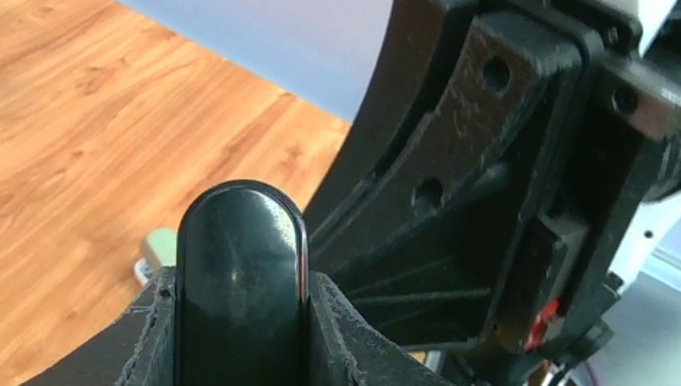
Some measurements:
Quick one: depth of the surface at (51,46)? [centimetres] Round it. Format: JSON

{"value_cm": 67}

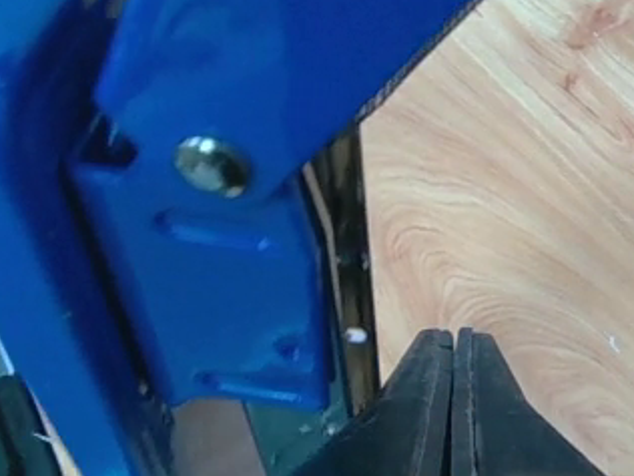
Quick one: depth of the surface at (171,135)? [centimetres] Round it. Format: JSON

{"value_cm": 8}

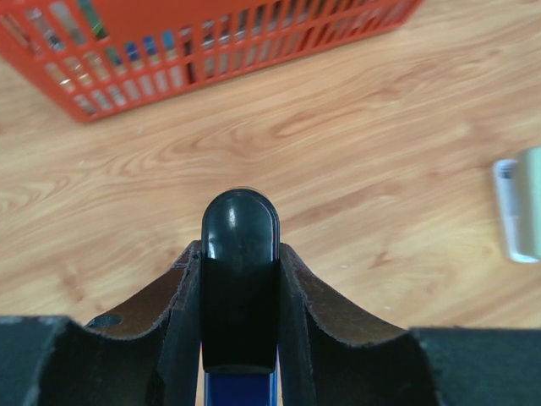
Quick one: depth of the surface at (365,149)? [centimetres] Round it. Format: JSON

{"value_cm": 39}

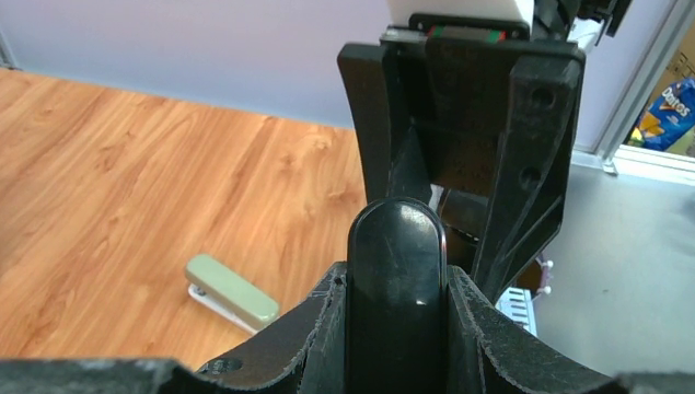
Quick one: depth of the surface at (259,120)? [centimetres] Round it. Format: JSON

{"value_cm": 76}

